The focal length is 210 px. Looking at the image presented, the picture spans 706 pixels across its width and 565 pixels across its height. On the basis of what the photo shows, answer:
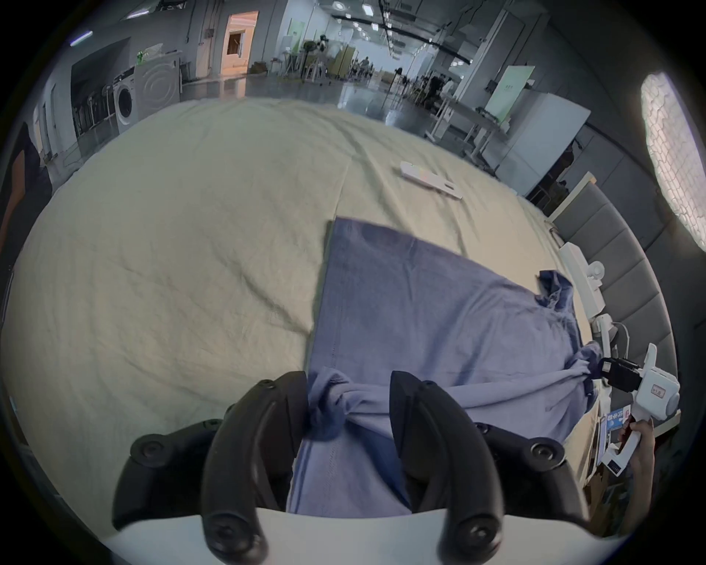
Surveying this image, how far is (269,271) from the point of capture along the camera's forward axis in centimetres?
19.0

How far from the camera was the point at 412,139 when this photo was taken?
56.3 cm

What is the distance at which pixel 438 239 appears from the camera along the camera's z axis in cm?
29.3

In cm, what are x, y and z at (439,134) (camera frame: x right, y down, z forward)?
(142.5, -245.2, 266.7)

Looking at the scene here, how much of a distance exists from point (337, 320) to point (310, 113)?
2.007 feet

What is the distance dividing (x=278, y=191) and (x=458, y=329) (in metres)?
0.284

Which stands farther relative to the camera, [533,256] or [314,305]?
[533,256]

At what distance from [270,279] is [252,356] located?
0.073 metres

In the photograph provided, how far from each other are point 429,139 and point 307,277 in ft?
10.324

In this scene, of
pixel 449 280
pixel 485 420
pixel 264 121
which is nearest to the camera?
pixel 485 420

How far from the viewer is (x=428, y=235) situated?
0.289m

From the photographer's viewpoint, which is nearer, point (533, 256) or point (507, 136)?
point (533, 256)

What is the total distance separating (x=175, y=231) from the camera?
7.08 inches

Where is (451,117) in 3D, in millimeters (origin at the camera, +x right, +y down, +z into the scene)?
(2548, -4305, 3894)

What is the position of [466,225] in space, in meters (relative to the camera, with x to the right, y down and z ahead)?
(0.213, -0.110, 0.348)

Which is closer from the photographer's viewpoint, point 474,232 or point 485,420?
point 485,420

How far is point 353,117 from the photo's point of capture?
1.760ft

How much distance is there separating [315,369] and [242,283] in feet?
0.332

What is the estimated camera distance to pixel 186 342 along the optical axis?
134 millimetres

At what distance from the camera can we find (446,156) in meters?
0.581

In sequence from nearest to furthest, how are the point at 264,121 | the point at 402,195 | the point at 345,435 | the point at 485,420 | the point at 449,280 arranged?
the point at 345,435
the point at 485,420
the point at 449,280
the point at 402,195
the point at 264,121

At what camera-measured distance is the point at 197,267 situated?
16.9 cm

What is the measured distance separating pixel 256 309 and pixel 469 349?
225 mm
